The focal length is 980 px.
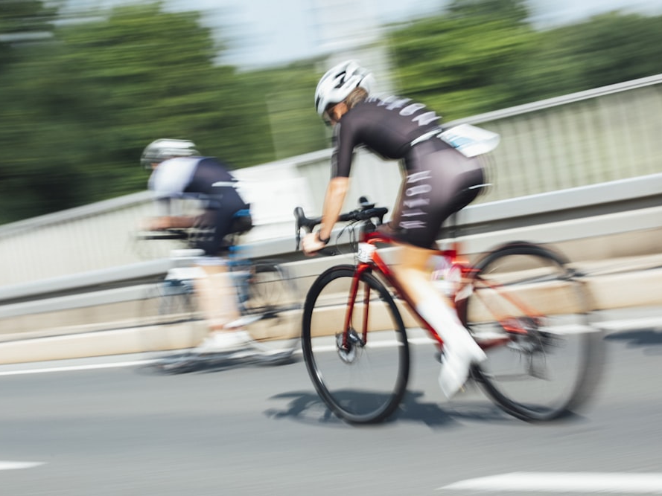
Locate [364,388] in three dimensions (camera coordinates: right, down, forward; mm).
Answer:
(180, 755, 5273)

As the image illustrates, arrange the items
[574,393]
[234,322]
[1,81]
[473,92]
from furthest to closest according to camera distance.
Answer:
[473,92] > [1,81] > [234,322] > [574,393]

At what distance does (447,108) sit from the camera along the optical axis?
140 ft

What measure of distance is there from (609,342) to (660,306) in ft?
3.35

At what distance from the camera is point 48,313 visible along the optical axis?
1129 cm

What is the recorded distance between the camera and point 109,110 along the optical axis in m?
31.2

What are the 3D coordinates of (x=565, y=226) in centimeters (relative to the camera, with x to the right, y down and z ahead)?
(198, -18, 832)

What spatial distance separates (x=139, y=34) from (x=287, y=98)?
224 inches

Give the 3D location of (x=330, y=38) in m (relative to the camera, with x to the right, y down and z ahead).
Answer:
(-0.01, -2.17, 10.13)

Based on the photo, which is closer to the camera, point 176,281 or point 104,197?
point 176,281

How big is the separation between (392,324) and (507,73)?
4116 cm

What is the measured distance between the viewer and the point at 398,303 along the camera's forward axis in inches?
294

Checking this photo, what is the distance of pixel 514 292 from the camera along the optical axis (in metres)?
4.61

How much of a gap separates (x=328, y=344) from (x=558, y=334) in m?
1.43

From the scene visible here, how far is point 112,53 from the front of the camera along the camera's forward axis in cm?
3224

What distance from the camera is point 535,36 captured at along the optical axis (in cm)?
4766

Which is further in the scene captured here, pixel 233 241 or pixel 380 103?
pixel 233 241

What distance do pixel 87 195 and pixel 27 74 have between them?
4030 millimetres

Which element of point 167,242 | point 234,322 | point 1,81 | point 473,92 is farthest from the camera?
point 473,92

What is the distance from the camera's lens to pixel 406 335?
495cm

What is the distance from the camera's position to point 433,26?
49.1m

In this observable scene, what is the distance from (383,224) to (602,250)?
3683mm

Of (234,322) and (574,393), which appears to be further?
(234,322)
